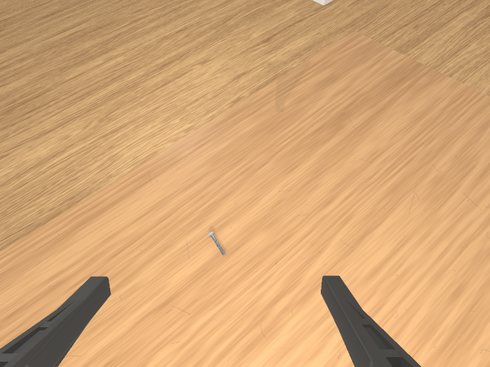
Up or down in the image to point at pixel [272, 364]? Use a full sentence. For the jaws to point directly at pixel [272, 364], the camera frame direction is down.
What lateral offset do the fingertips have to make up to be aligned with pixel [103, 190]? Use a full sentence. Taken left-right from the claw, pixel [103, 190] is located 7.0 inches to the left.
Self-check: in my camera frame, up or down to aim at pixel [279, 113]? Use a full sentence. In my own camera frame, to point at pixel [279, 113] I have to go up.
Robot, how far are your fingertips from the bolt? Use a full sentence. The separation between the fingertips and the bolt measures 6.3 inches.
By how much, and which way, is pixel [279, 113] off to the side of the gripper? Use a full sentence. The lateral shift required before the jaws line up with pixel [279, 113] is 2.8 inches to the right.
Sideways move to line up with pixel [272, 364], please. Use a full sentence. With respect to the gripper tips, the lateral displacement of pixel [272, 364] is 1.5 inches to the right.
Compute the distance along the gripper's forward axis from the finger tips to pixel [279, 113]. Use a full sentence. The along-axis distance from the fingertips to pixel [279, 113] works out to 10.7 inches.
